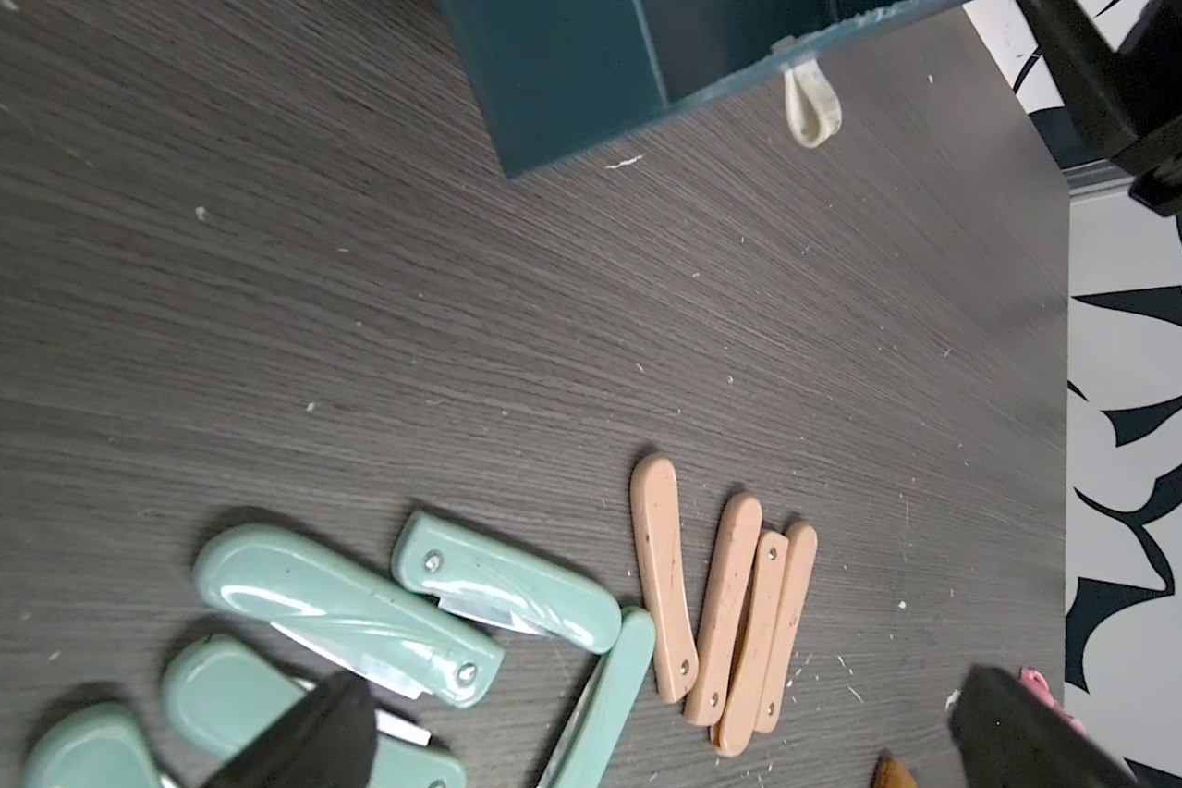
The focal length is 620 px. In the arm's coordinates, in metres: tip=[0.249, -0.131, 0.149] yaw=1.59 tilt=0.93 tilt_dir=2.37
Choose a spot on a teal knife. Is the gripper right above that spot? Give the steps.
Teal knife: at (265, 575)
Going straight down, the gripper lands at: (362, 581)
Offset right in the picture ≈ -0.025 m
Offset up in the picture ≈ 0.005 m
Picture right, in the arm's axes = (cos(yaw), sin(yaw)) = (cos(1.59), sin(1.59)) = (-0.019, 1.000)
Picture up, in the arm's axes = (-sin(yaw), cos(yaw)) = (-1.000, -0.019)
Move = offset right × picture right + offset up × picture up = -0.025 × (-0.019, 1.000) + 0.005 × (-1.000, -0.019) = (-0.005, -0.025) m
New position = tip + move = (0.249, -0.131) + (-0.005, -0.025) = (0.244, -0.156) m
Distance to move = √((-0.005)² + (-0.025)²) = 0.025 m
Lined up (within 0.02 m)? 0.025 ≥ 0.02, so no
